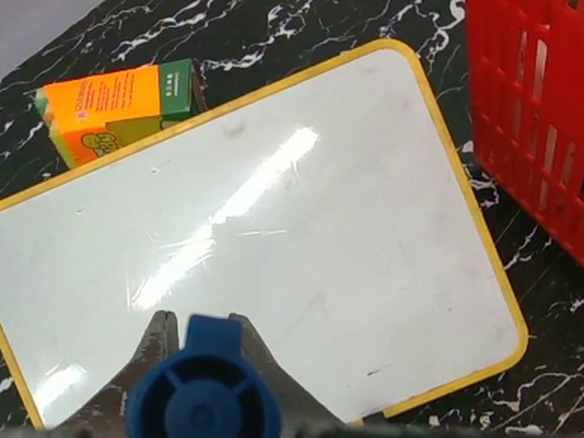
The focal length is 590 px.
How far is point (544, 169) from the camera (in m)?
0.37
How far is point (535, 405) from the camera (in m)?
0.36
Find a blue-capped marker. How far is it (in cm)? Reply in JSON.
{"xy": [202, 413], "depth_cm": 7.0}
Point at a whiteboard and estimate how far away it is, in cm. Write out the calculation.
Position in the image: (309, 209)
Endpoints: (16, 379), (470, 193)
Apparent span = sqrt((470 - 16)^2 + (379 - 193)^2) = 491 px
Actual span: about 29.5 cm
Distance = focal length * actual span / apparent span = 590 * 29.5 / 491 = 35.4 cm
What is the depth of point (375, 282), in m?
0.35
